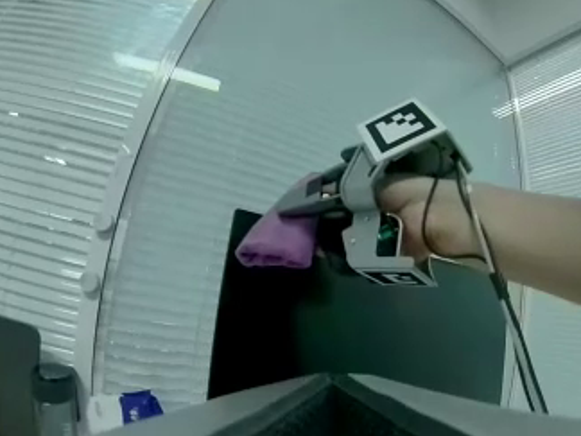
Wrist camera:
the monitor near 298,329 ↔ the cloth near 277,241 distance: 11.6 cm
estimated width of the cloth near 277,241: 8.0 cm
